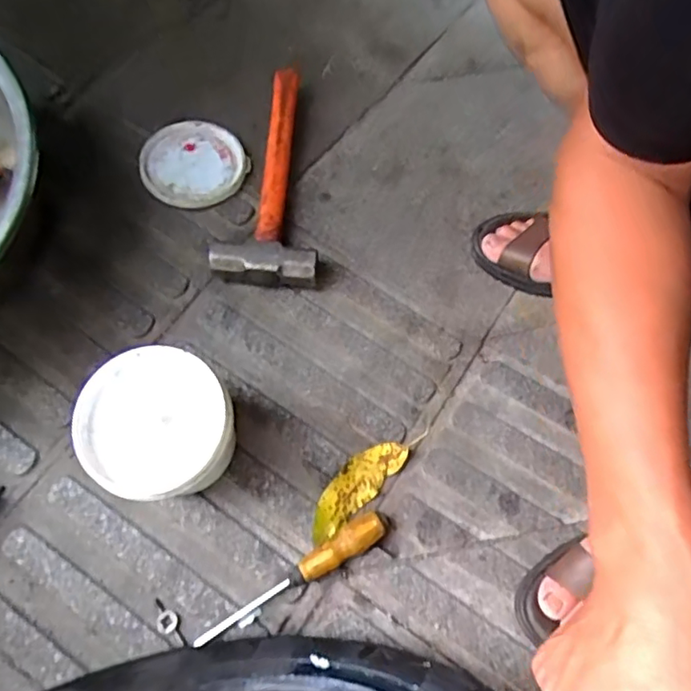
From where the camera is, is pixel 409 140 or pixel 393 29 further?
pixel 393 29

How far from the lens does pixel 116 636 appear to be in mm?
529

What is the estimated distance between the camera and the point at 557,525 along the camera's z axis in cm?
56.1

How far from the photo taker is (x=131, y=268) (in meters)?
0.656

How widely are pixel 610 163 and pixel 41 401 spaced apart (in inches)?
22.40

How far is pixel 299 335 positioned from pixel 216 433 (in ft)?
0.600

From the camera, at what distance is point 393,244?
691 mm

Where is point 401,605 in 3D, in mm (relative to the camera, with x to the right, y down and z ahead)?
(52, 245, 540)

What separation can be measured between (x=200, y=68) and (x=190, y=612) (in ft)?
2.578

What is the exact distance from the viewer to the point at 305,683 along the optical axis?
1.440ft

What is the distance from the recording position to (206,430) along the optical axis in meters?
0.494

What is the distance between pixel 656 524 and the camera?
28.4 centimetres

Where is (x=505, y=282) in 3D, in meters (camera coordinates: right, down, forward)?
(0.189, -0.074, 0.676)

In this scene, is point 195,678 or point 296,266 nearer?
point 195,678

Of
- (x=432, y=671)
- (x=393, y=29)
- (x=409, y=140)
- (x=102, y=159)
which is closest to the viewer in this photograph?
(x=432, y=671)

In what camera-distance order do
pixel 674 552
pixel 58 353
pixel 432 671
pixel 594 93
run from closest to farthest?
pixel 674 552 < pixel 594 93 < pixel 432 671 < pixel 58 353

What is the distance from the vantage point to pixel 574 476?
1.896 feet

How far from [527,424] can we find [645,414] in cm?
30.9

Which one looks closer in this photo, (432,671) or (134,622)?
(432,671)

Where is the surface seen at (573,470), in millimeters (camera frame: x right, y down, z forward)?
(231, 127, 581)

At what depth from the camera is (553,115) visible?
806 mm

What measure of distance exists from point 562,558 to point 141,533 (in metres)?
0.399

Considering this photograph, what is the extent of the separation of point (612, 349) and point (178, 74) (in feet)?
2.643
